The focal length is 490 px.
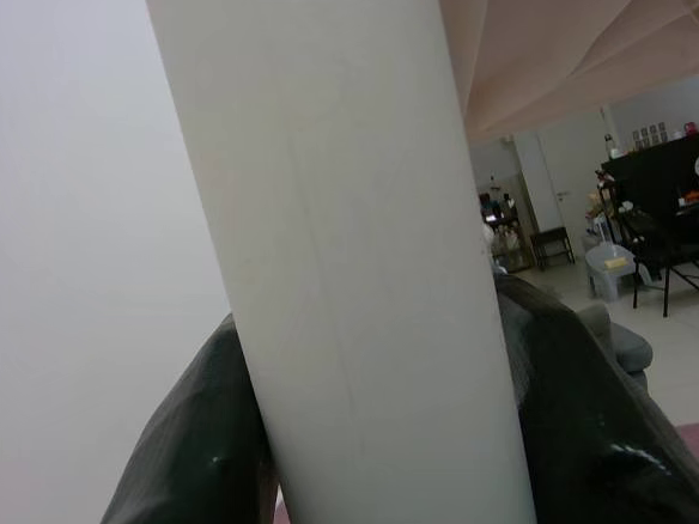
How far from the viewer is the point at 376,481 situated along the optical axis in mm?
59

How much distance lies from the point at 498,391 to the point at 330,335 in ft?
0.074

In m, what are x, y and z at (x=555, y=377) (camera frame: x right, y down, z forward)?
(0.025, 0.014, 0.059)

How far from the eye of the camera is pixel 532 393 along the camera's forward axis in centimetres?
6.0

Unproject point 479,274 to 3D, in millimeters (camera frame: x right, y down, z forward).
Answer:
(16, 2, 62)

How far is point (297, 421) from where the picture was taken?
0.061m

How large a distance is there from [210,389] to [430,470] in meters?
0.029

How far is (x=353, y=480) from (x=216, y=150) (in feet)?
0.145

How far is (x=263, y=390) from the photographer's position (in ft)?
0.207

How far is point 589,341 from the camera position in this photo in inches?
2.52

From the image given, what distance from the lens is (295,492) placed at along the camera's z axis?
0.066 metres

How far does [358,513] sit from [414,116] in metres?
0.050

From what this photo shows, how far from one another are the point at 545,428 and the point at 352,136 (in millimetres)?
41

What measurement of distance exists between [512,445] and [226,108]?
0.178 ft

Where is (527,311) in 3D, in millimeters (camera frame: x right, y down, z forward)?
(25, 7, 68)

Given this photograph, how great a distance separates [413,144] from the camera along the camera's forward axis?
0.058m

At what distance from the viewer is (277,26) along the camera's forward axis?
2.17 inches

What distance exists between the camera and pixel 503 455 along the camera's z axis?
0.198ft
